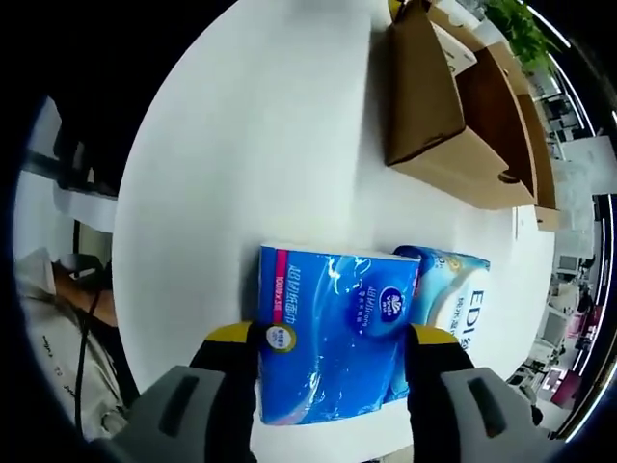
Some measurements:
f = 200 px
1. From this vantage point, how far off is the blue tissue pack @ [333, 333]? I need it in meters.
0.099 meters
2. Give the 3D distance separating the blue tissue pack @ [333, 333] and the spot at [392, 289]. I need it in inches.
1.6 inches
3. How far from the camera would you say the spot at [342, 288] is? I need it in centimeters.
10.1 centimeters
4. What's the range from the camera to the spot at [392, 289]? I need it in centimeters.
10.9 centimeters
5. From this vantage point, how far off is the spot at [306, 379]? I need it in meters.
0.096 meters
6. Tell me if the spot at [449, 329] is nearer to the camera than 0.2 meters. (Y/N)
Y
